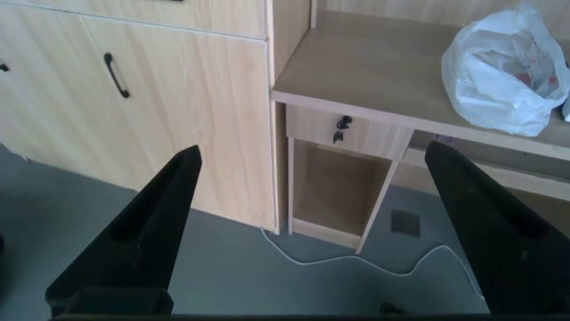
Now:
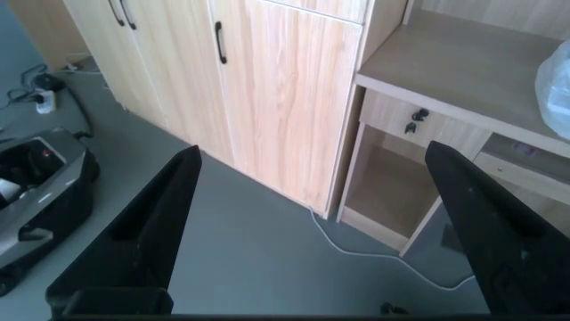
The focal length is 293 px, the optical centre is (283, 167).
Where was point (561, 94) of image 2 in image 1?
[466, 86]
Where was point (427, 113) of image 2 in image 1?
[350, 120]
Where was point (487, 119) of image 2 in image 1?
[406, 117]
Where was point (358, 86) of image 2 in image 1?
[277, 103]
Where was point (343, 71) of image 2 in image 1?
[258, 90]
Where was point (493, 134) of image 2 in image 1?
[415, 131]
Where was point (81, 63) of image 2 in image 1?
out of view
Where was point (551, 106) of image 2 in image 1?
[460, 97]
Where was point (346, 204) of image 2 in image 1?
[295, 216]
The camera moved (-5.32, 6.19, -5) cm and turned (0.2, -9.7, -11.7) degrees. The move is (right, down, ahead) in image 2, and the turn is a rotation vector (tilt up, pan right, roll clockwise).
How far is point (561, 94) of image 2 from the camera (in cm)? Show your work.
In image 1: (466, 86)
Lens distortion: small
With the camera's turn undone = (466, 86) rotated by (-0.2, 9.7, 11.7) degrees = (559, 126)
Parallax in y = 126 - 94 = 32 px
Pixels from centre = 126 - 167 = -41 px
Depth = (focal length × move down - pixels from centre × move ahead) / parallax = (293 × 6.19 - (-41) × (-5)) / 32 = (1813.67 - 205) / 32 = 1608.67 / 32 = 50.3 cm
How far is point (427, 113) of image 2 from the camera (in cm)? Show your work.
In image 1: (350, 120)
Lens distortion: small
With the camera's turn undone = (350, 120) rotated by (-0.2, 9.7, 11.7) degrees = (413, 139)
Parallax in y = 139 - 113 = 26 px
Pixels from centre = 139 - 167 = -28 px
Depth = (focal length × move down - pixels from centre × move ahead) / parallax = (293 × 6.19 - (-28) × (-5)) / 26 = (1813.67 - 140) / 26 = 1673.67 / 26 = 64.4 cm
